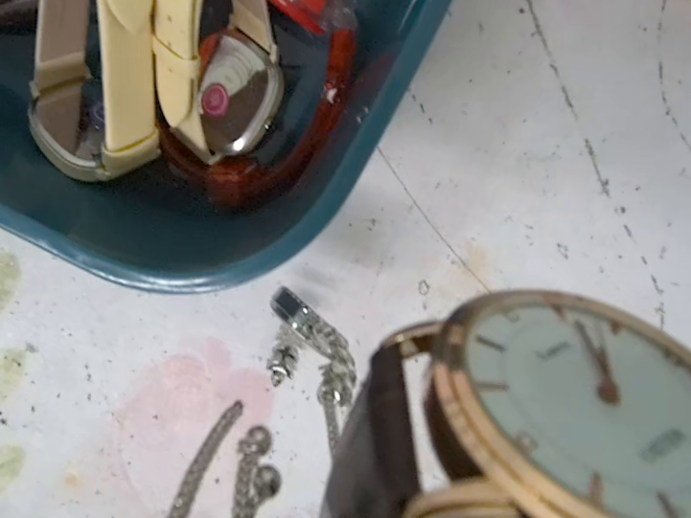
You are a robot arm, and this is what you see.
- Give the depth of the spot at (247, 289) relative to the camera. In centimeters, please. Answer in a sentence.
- From the viewpoint of this photo, the spot at (247, 289) is 23.0 centimeters away.
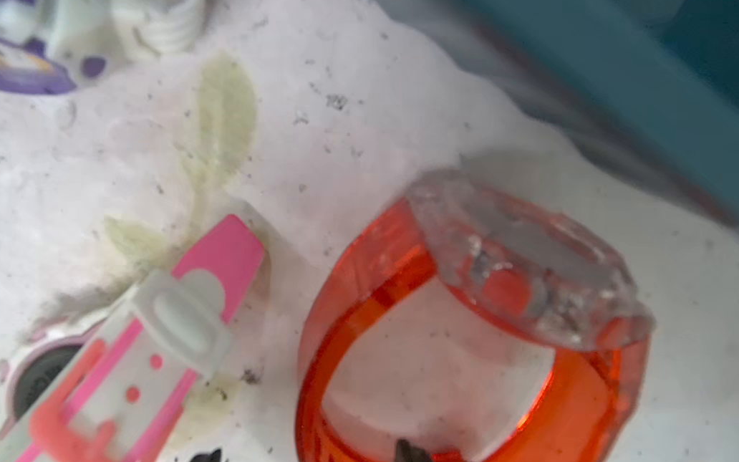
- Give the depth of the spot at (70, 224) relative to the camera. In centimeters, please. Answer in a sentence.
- From the viewpoint of this photo, the spot at (70, 224) is 9.2 centimeters away.
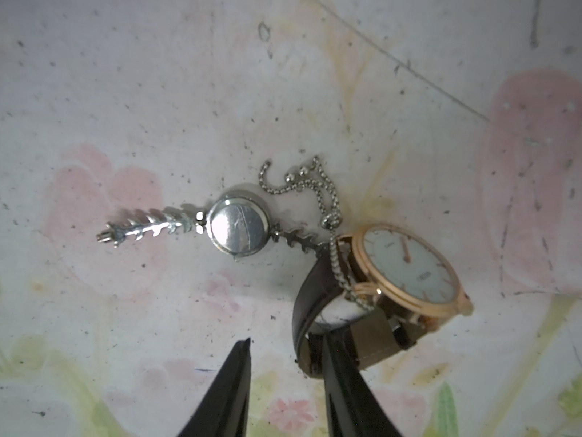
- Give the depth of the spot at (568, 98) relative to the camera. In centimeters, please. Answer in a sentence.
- From the viewpoint of this photo, the spot at (568, 98) is 9.0 centimeters away.
